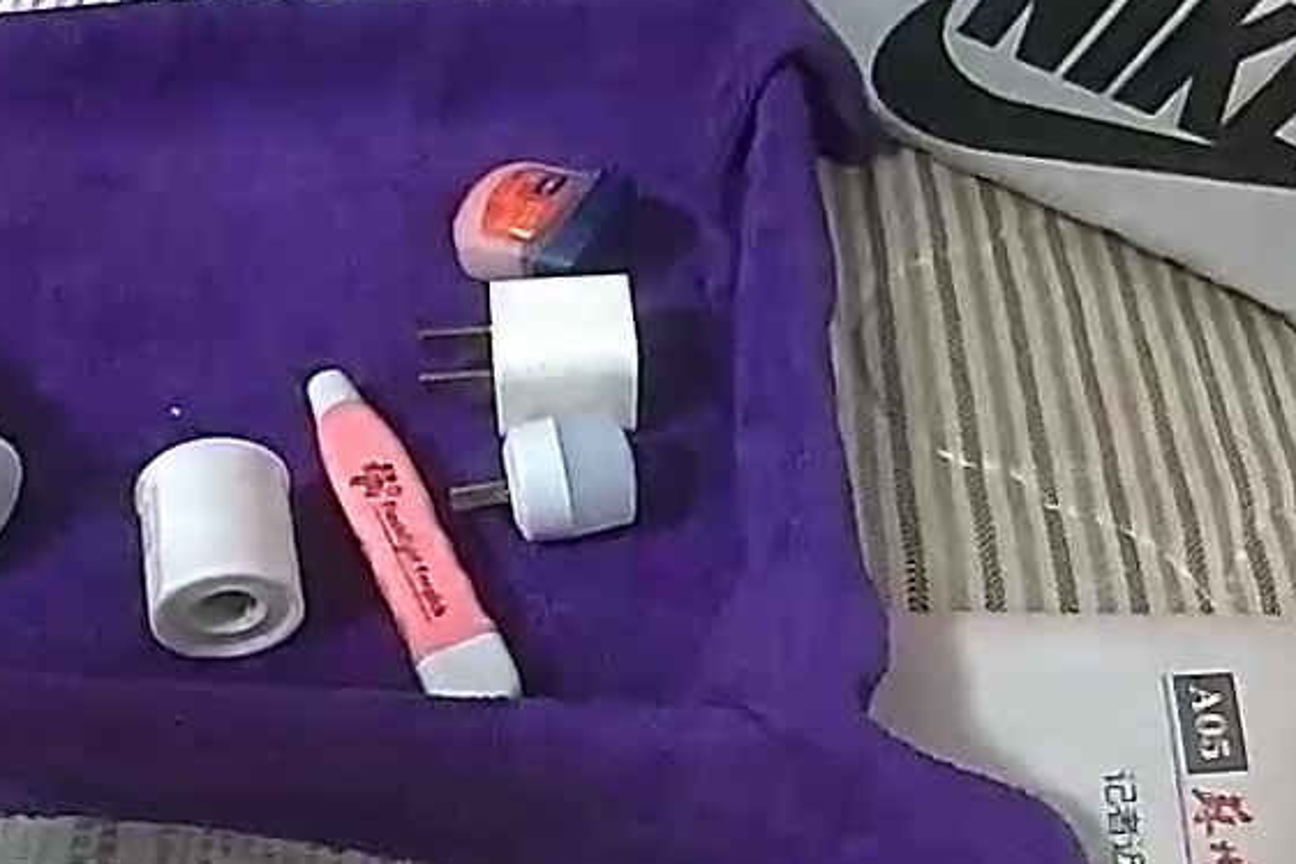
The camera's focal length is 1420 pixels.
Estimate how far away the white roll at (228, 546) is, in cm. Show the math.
Actual span ≈ 2.8 cm
Edges: (140, 556), (294, 540)
Span in the image = √((294 - 140)² + (556 - 540)²) = 155 px
Distance from the camera = focal length · actual span / span in the image = 1420 · 2.8 / 155 = 25.7 cm
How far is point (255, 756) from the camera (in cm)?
22.8
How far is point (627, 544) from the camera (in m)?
0.276
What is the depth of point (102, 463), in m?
0.298
